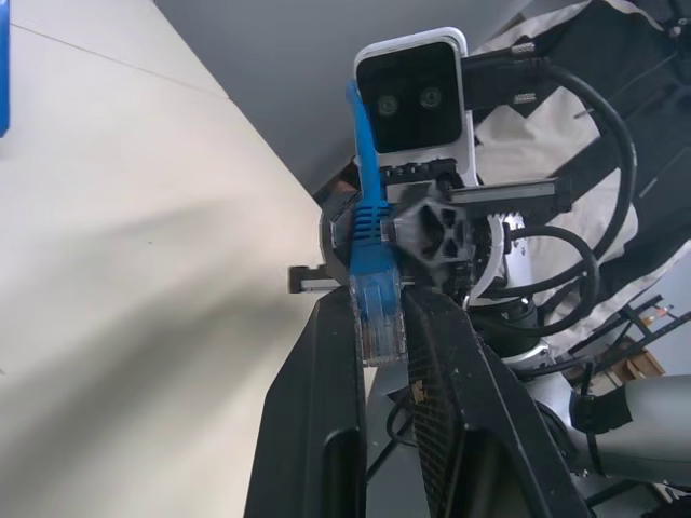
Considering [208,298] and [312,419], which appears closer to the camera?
[312,419]

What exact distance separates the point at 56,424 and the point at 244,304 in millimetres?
165

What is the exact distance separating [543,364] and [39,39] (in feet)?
1.468

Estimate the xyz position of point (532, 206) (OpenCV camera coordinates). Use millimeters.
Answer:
(55, -16, 127)

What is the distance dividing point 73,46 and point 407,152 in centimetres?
33.9

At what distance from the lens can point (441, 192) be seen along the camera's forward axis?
0.133 m

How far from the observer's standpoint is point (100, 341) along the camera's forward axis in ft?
0.672

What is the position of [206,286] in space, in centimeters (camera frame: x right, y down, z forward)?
(-9.8, 1.9, 30.1)

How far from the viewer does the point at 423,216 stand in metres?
0.115

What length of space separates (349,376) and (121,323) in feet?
0.641

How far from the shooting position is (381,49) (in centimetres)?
16.5

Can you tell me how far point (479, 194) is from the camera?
0.129 metres

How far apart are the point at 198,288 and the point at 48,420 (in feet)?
0.439

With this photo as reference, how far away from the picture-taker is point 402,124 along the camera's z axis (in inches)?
6.95

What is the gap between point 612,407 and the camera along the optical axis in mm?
299

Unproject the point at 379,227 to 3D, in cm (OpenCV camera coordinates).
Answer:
(0.8, -0.8, 10.9)

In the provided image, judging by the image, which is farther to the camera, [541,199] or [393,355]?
[541,199]

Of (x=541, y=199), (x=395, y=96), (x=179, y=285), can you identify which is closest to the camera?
(x=541, y=199)

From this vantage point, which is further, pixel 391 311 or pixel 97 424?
pixel 97 424

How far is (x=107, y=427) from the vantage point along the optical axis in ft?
0.599

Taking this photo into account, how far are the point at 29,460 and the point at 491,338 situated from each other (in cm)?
26.2

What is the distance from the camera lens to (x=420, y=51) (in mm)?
163

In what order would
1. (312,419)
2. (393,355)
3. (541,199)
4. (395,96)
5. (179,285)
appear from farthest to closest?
(179,285) → (395,96) → (541,199) → (393,355) → (312,419)
